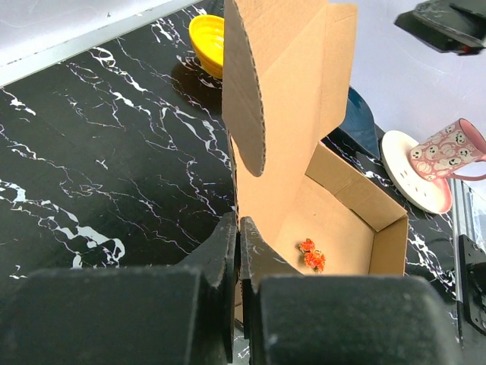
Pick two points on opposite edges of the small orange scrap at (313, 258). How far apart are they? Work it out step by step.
True size ≈ 4.6 cm
Opposite edges: (300, 243), (323, 269)
Size in the image = √((323 - 300)² + (269 - 243)²) = 35 px
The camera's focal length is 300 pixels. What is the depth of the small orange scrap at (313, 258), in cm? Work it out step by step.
Distance from the camera = focal length × true size / size in the image = 300 × 4.6 / 35 = 39.4 cm
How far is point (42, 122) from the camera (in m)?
0.32
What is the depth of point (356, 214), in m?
0.49
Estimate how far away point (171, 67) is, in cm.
45.2
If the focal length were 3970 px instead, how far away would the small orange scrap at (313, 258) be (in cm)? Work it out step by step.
Distance from the camera = focal length × true size / size in the image = 3970 × 4.6 / 35 = 521.8 cm
